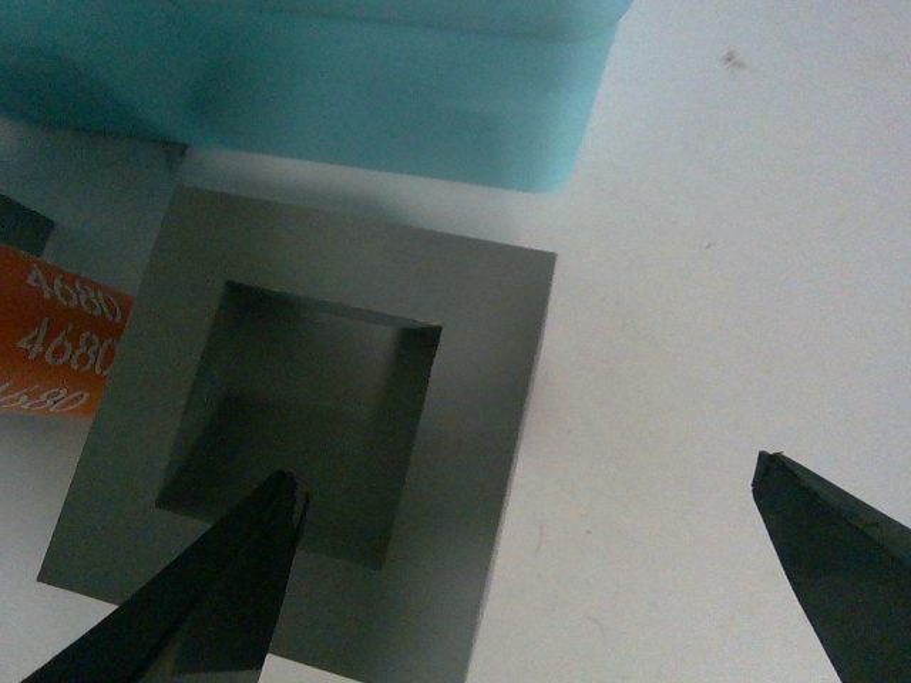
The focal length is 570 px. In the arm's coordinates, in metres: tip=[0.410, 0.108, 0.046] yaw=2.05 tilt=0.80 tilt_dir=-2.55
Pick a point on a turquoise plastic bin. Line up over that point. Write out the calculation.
Turquoise plastic bin: pixel (313, 86)
Where the gripper would land: (502, 477)
Offset right in the image ≈ -0.052 m
Offset up in the image ≈ 0.106 m
Image right, in the arm's axes = (cos(yaw), sin(yaw)) = (cos(2.05), sin(2.05)) = (-0.461, 0.887)
Image up, in the arm's axes = (-sin(yaw), cos(yaw)) = (-0.887, -0.461)
Move = offset right · image right + offset up · image up = -0.052 · (-0.461, 0.887) + 0.106 · (-0.887, -0.461) = (-0.070, -0.095) m
Goal = tip + move = (0.410, 0.108) + (-0.070, -0.095) = (0.340, 0.013) m
Distance to move = √((-0.070)² + (-0.095)²) = 0.118 m
Lined up to begin with (within 0.02 m)? 0.118 ≥ 0.02, so no
